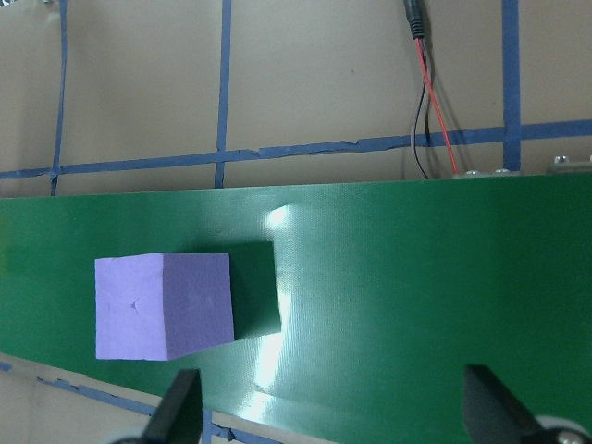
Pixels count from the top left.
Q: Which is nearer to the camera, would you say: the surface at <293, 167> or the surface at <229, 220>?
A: The surface at <229, 220> is nearer.
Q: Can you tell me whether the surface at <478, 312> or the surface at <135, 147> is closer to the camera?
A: The surface at <478, 312>, it seems.
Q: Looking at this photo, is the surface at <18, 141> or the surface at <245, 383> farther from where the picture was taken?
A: The surface at <18, 141> is further away.
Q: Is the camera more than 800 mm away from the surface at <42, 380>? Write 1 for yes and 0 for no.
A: 0
